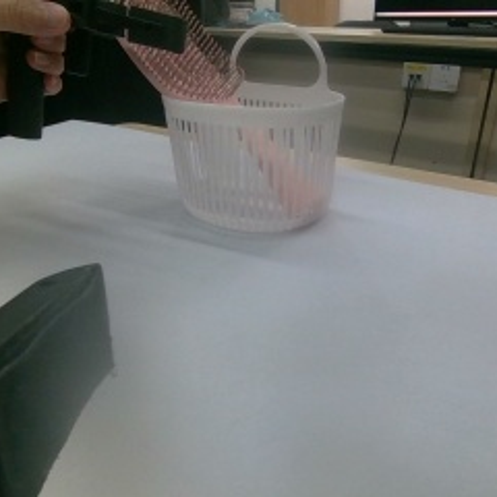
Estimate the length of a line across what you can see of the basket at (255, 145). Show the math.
Physical size ≈ 12.5 cm
Opposite edges: (172, 145), (340, 116)
Size in pixels = √((340 - 172)² + (145 - 116)²) = 170 px
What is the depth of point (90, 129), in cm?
61.7
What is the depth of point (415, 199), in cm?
39.5
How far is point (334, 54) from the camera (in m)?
1.499
